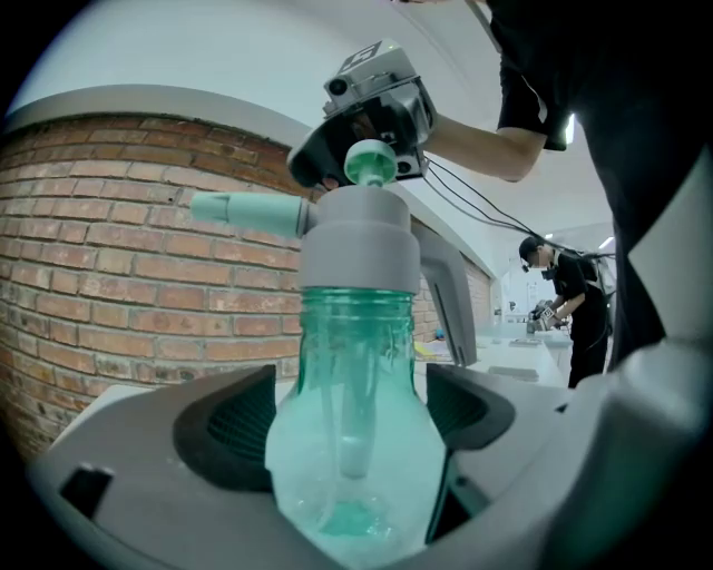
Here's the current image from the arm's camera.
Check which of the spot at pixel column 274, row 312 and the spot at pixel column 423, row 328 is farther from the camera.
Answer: spot at pixel column 423, row 328
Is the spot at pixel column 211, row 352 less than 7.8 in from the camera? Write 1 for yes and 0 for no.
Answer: 0
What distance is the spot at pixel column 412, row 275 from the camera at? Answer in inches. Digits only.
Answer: 2.7
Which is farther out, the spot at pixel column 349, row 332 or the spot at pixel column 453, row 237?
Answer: spot at pixel column 453, row 237
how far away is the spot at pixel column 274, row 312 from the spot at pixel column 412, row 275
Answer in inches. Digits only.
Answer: 16.4
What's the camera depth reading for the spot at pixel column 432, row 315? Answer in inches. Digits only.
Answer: 36.6
